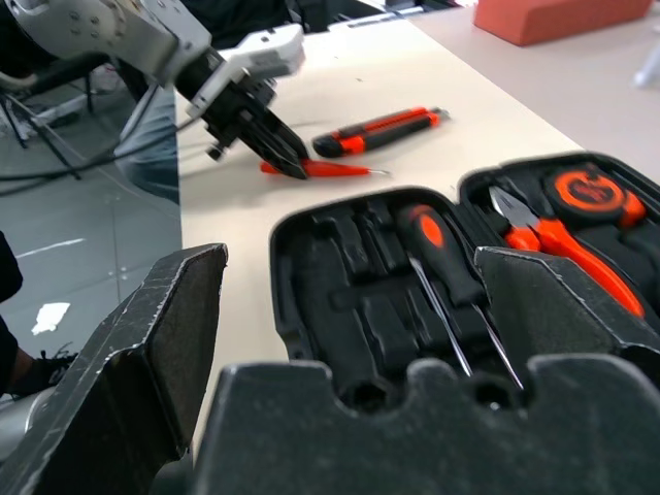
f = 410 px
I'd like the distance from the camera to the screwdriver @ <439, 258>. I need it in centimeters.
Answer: 26.9 cm
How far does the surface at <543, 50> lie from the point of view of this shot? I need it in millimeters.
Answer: 553 mm
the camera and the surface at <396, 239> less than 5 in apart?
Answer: no
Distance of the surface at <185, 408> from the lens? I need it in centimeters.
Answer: 6.8 cm
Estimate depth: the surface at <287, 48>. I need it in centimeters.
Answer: 31.8 cm
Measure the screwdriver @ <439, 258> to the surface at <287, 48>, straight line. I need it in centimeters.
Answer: 19.9 cm
